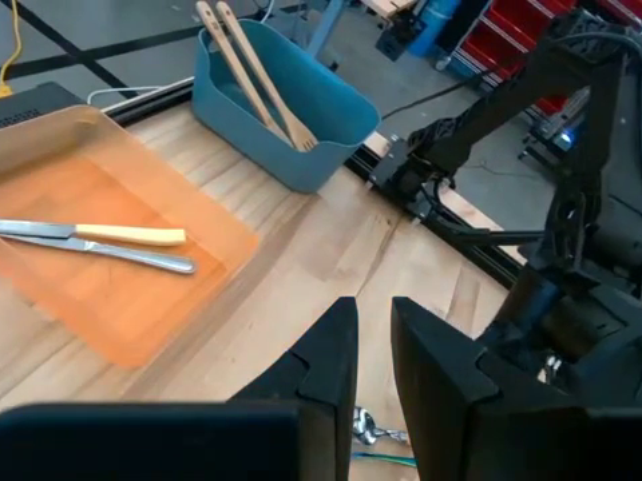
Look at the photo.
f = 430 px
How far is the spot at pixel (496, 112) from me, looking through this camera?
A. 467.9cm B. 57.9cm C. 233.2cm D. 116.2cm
B
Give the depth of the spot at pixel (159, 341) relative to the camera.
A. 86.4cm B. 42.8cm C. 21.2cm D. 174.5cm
B
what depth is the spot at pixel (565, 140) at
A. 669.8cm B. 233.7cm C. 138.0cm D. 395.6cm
D
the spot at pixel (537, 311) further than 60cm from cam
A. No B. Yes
A
